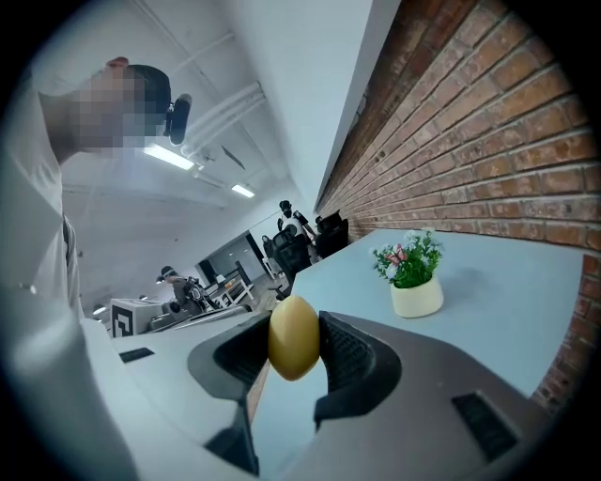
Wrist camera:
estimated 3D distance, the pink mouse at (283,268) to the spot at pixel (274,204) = Not in this picture
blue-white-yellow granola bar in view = No
flower pot pixel = (415,282)
